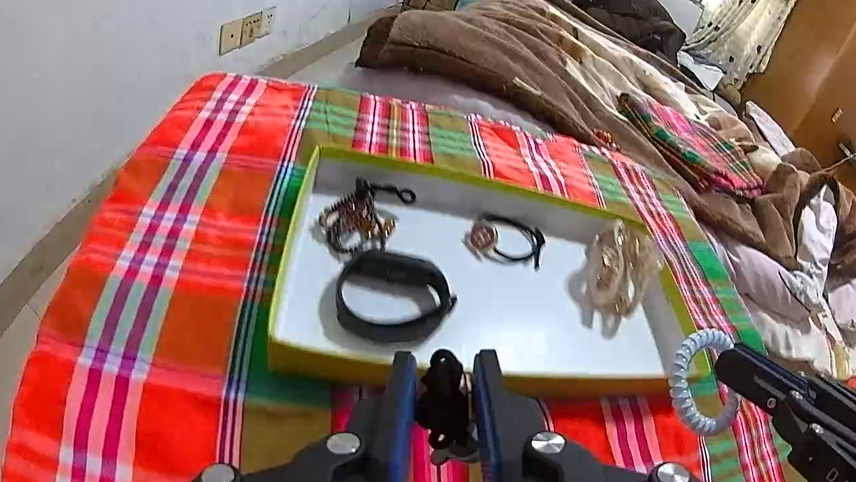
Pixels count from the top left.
Suppose a robot drags the plaid cloth seen at (151, 378) a little to the left. Relative to the image, is that away from the centre or toward the centre? away from the centre
Is the plaid cloth seen at (151, 378) closest to the left or right edge of the photo? left
